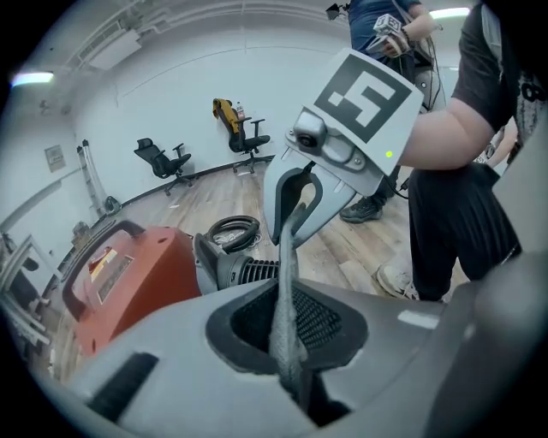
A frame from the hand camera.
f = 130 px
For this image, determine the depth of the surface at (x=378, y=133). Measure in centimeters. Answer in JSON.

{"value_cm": 7.2}

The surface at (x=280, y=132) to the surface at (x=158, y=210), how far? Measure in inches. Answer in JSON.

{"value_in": 92.7}

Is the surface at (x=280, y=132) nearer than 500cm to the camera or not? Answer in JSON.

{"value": true}

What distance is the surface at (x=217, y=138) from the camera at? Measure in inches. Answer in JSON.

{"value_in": 78.3}

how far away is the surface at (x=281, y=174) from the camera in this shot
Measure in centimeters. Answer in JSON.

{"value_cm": 13.6}

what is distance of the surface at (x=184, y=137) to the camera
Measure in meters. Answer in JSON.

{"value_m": 1.799}

